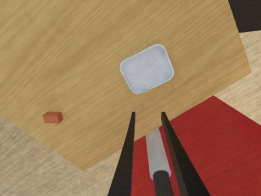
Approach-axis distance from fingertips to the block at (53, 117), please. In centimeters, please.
14.1

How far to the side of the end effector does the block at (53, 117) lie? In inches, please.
11.1 to the left

